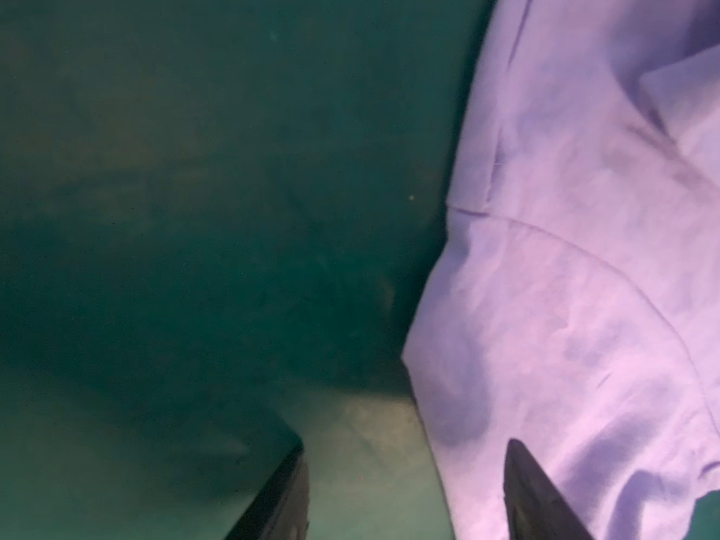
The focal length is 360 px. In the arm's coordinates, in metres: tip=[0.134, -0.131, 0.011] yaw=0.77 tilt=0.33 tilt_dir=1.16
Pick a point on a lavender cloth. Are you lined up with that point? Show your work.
Lavender cloth: pixel (675, 309)
Going straight down, the gripper lands at: (399, 430)
Offset right in the image ~ 0.094 m
Offset up in the image ~ 0.020 m
Image right, in the arm's axes = (cos(yaw), sin(yaw)) = (cos(0.77), sin(0.77)) = (0.718, 0.696)
Image up, in the arm's axes = (-sin(yaw), cos(yaw)) = (-0.696, 0.718)
Move = offset right * image right + offset up * image up = 0.094 * (0.718, 0.696) + 0.020 * (-0.696, 0.718) = (0.054, 0.080) m
Target = tip + move = (0.134, -0.131) + (0.054, 0.080) = (0.188, -0.051) m
Distance to move = sqrt(0.054**2 + 0.080**2) = 0.097 m
Lined up (within 0.02 m)? 0.097 >= 0.02, so no
